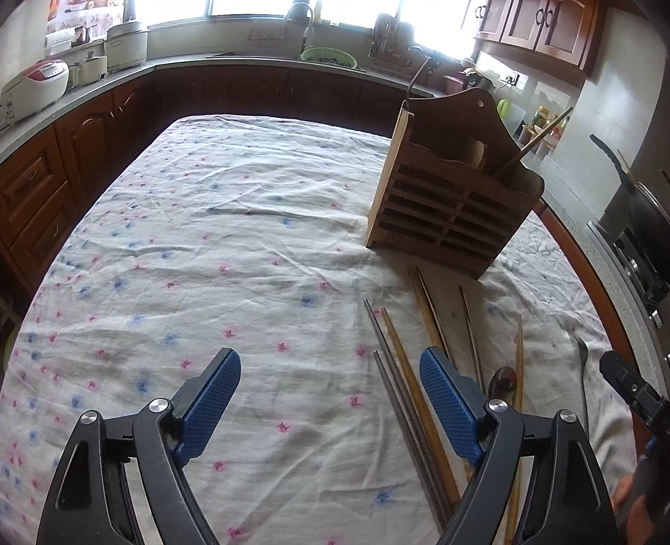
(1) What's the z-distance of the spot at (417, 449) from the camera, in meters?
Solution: 0.155
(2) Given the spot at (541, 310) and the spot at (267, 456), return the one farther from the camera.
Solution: spot at (541, 310)
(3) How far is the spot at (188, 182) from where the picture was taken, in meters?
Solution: 0.292
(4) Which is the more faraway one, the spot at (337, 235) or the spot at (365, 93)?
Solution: spot at (365, 93)
